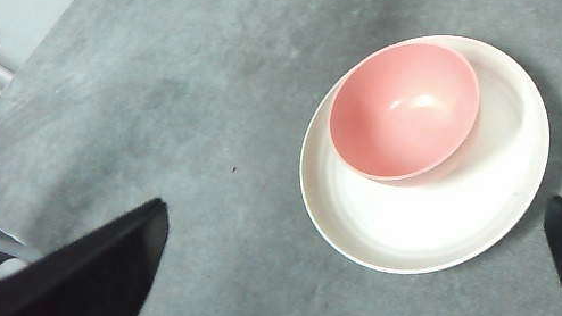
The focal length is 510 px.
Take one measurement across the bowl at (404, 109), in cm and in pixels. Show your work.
True size ~ 11.7 cm
Edge pixels: (349, 165), (459, 54)
Size in pixels = sqrt((459 - 349)**2 + (165 - 54)**2) = 156 px
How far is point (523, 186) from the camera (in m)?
0.357
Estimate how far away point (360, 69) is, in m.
0.426
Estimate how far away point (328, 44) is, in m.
0.536
